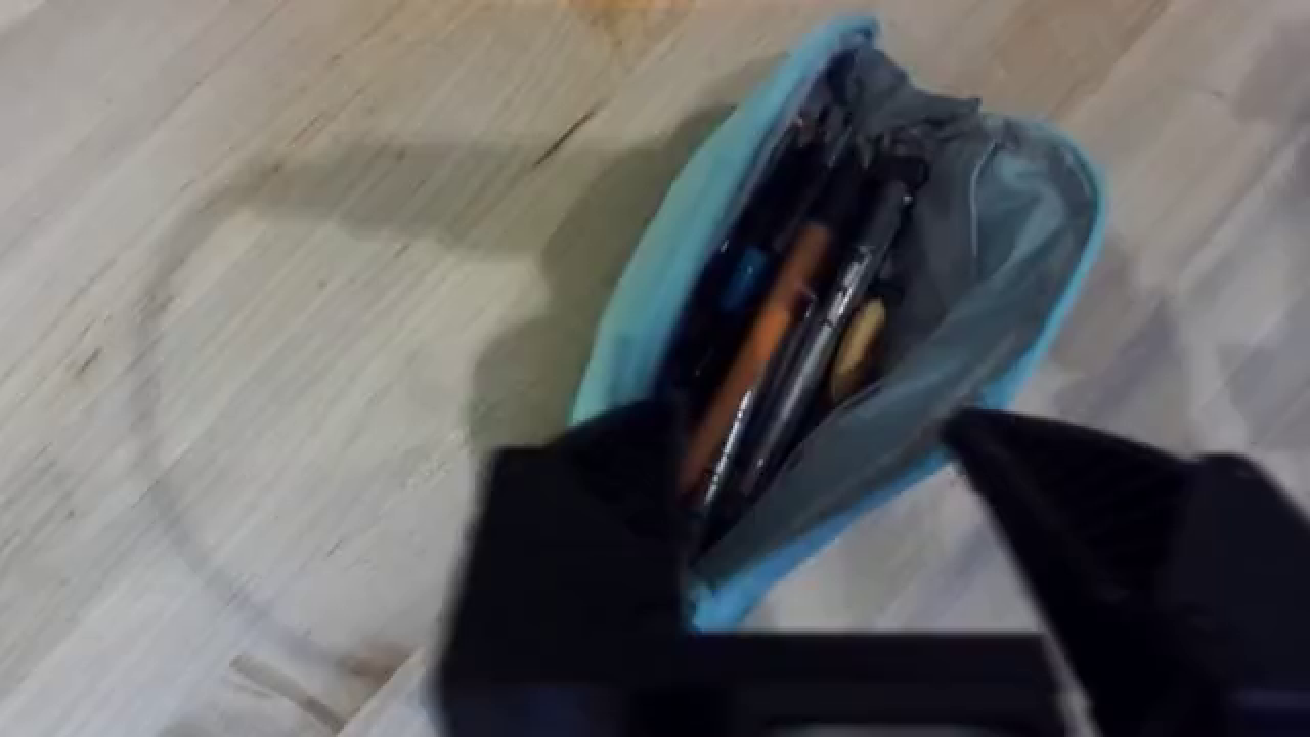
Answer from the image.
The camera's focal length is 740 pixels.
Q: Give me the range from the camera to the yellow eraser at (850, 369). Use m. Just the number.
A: 0.258
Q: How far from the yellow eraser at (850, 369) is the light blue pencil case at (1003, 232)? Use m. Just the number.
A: 0.064
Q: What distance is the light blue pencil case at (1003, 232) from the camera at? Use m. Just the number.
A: 0.232
